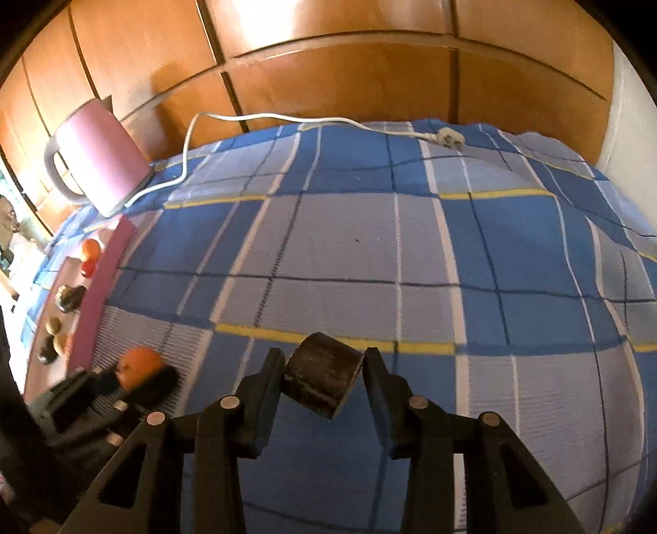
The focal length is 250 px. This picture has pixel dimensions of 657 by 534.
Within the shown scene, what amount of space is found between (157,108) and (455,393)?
0.66 m

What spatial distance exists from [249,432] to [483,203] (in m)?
0.25

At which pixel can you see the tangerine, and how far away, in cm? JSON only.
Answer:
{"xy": [137, 365], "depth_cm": 12.1}

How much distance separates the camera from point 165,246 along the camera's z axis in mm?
239

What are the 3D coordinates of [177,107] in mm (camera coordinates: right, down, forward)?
(-297, -364, 353)

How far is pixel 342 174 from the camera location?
0.835ft

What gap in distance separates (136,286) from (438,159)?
33.8 centimetres

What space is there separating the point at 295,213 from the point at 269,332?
0.12 m

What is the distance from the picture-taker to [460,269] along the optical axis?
164 millimetres

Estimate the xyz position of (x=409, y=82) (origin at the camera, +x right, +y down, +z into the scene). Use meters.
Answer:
(0.137, -0.322, 0.285)

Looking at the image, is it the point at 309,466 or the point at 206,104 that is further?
the point at 206,104

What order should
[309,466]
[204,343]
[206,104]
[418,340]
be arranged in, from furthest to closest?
[206,104], [204,343], [418,340], [309,466]

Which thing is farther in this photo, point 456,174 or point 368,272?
point 456,174

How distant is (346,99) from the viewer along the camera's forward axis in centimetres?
33.2

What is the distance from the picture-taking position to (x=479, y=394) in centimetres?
11.3

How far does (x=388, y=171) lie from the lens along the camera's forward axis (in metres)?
0.24

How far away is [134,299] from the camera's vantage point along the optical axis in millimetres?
200

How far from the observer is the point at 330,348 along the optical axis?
108 mm
